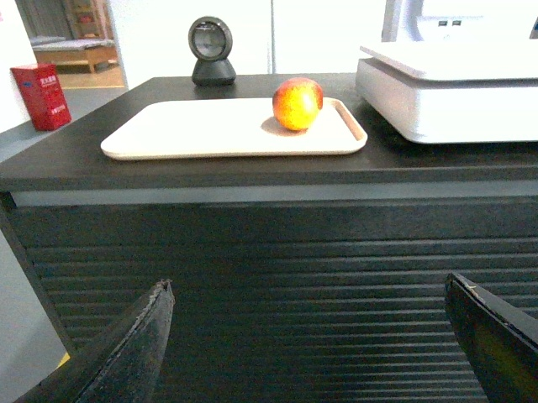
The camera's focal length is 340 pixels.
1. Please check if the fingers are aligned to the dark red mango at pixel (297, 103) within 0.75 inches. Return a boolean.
false
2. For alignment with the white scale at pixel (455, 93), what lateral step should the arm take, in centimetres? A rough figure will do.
16 centimetres right
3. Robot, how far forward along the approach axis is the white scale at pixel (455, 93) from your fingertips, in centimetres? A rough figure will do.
26 centimetres
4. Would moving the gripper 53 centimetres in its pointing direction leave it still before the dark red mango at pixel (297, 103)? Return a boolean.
false
